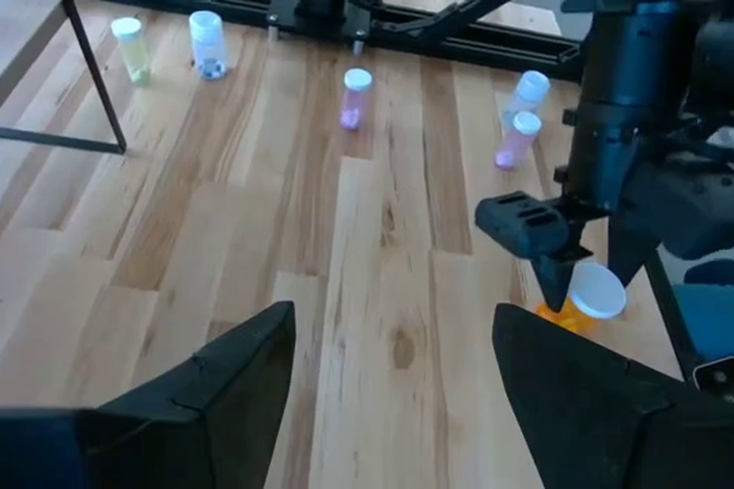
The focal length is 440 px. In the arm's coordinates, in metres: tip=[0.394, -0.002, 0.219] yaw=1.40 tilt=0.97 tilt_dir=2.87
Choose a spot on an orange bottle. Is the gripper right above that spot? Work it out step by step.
Orange bottle: pixel (597, 291)
Spot straight below the gripper: (328, 470)
Gap right in the image ≈ 0.195 m
Gap up in the image ≈ 0.119 m
Image right, in the arm's axes = (cos(yaw), sin(yaw)) = (cos(1.40), sin(1.40)) = (0.170, 0.985)
Image up, in the arm's axes = (-sin(yaw), cos(yaw)) = (-0.985, 0.170)
Move = gap right × image right + gap up × image up = 0.195 × (0.170, 0.985) + 0.119 × (-0.985, 0.170) = (-0.084, 0.212) m
New position = tip + move = (0.394, -0.002) + (-0.084, 0.212) = (0.310, 0.210) m
Distance to move = √((-0.084)² + 0.212²) = 0.228 m
Lined up (within 0.02 m)? 0.228 ≥ 0.02, so no
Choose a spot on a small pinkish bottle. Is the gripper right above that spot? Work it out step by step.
Small pinkish bottle: pixel (358, 79)
Spot straight below the gripper: (328, 470)
Gap right in the image ≈ 0.007 m
Gap up in the image ≈ 0.337 m
Image right, in the arm's axes = (cos(yaw), sin(yaw)) = (cos(1.40), sin(1.40)) = (0.170, 0.985)
Image up, in the arm's axes = (-sin(yaw), cos(yaw)) = (-0.985, 0.170)
Move = gap right × image right + gap up × image up = 0.007 × (0.170, 0.985) + 0.337 × (-0.985, 0.170) = (-0.331, 0.064) m
New position = tip + move = (0.394, -0.002) + (-0.331, 0.064) = (0.063, 0.062) m
Distance to move = √((-0.331)² + 0.064²) = 0.337 m
Lined up (within 0.02 m)? 0.337 ≥ 0.02, so no
